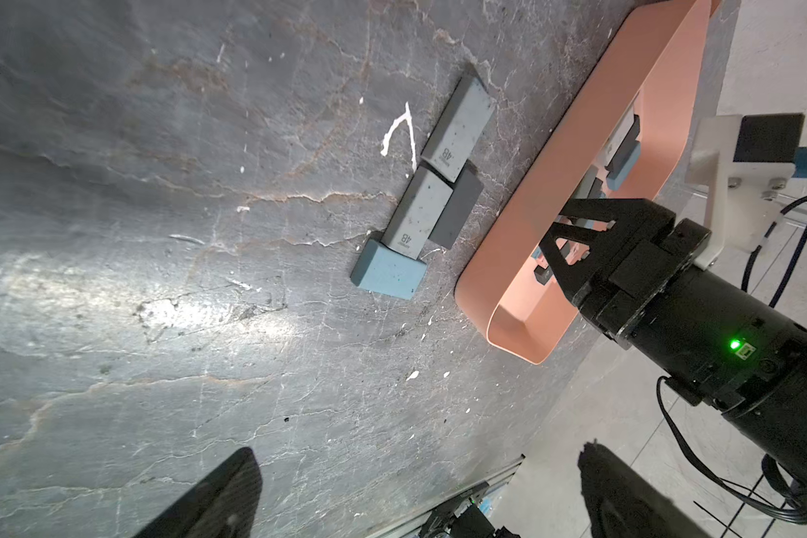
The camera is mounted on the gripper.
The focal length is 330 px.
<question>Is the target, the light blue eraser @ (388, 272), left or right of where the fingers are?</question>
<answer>Left</answer>
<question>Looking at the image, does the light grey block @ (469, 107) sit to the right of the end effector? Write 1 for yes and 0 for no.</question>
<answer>1</answer>
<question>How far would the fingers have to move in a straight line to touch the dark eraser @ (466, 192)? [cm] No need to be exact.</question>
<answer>15 cm</answer>
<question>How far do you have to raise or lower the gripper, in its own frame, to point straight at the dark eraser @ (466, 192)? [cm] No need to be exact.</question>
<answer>4 cm up</answer>
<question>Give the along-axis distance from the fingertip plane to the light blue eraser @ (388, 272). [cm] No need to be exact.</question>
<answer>11 cm</answer>
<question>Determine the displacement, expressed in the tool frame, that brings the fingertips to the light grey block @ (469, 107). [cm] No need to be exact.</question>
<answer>2 cm to the right; 9 cm up; 13 cm forward</answer>
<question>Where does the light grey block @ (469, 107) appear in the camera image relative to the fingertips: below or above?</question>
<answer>Above</answer>
